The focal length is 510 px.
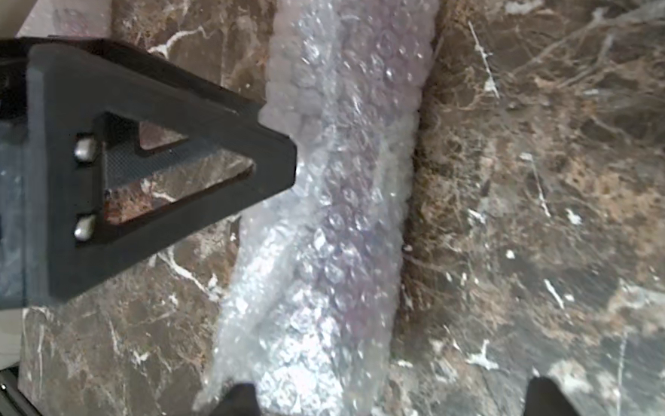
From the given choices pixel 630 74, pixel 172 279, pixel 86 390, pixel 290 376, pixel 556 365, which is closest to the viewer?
pixel 630 74

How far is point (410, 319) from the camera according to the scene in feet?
0.776

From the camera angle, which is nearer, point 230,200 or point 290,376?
point 230,200

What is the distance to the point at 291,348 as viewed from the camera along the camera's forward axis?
0.212 metres

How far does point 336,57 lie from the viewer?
0.664ft

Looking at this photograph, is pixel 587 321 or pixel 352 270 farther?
pixel 352 270

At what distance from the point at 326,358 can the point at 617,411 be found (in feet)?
0.341

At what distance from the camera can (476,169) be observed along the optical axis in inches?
8.13

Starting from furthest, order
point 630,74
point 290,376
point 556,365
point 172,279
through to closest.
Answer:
1. point 172,279
2. point 290,376
3. point 556,365
4. point 630,74

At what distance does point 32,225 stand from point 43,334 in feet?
1.721

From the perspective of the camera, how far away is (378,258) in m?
0.213

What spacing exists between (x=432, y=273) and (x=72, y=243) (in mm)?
138

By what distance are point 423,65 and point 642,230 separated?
0.106m

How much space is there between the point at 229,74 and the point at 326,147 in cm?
16.3

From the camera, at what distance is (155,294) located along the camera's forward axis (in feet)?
1.367

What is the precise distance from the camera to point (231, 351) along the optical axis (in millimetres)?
227

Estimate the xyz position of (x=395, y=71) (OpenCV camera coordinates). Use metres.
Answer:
(0.027, -0.054, 0.207)

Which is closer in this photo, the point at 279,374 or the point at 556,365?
the point at 556,365

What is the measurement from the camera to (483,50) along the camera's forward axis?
0.201 m

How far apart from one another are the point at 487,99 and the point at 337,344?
109mm

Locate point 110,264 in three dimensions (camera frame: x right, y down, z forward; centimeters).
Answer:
(-6.3, 1.4, 16.1)

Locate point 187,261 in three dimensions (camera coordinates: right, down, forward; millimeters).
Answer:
(-99, 32, 381)

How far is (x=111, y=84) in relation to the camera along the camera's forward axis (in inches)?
5.69
